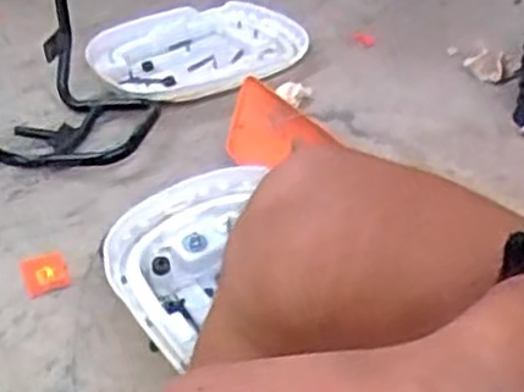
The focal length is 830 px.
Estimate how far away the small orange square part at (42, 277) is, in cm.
100.6
